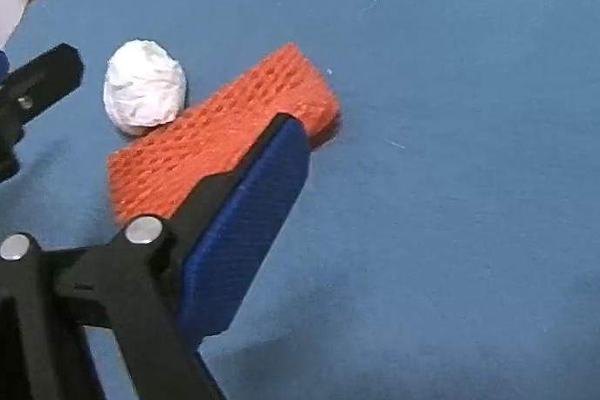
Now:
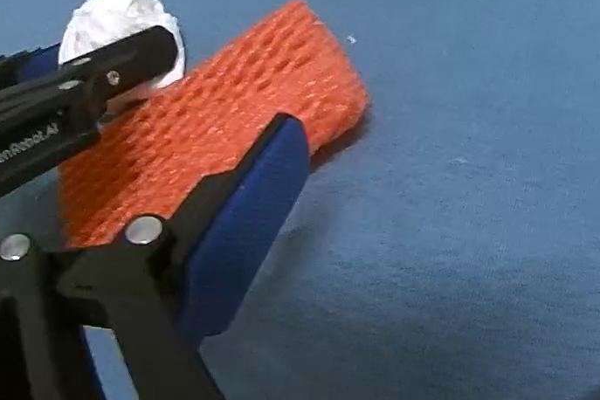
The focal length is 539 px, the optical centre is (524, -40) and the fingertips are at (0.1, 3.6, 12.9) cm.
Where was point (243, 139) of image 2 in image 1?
[245, 142]
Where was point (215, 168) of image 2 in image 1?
[215, 169]
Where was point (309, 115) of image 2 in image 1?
[302, 115]
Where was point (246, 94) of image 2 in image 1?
[256, 108]
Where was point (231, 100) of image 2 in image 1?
[244, 113]
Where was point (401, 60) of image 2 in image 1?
[370, 86]
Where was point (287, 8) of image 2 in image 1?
[284, 48]
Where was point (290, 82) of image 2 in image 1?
[286, 98]
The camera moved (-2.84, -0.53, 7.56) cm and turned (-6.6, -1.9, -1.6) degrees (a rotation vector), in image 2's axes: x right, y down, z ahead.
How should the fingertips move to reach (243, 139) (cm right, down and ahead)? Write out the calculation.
In image 1: (245, 142)
Lens distortion: too large to triangulate
Depth ~ 15.1 cm
Right of the camera ~ -9.1 cm
Down from the camera ~ 5.8 cm
From the fingertips = (right, down, depth) - fingertips = (-9.1, 5.8, 15.1) - (0.1, 3.6, 12.9) = (-9.2, 2.2, 2.2) cm
Between the fingers? no
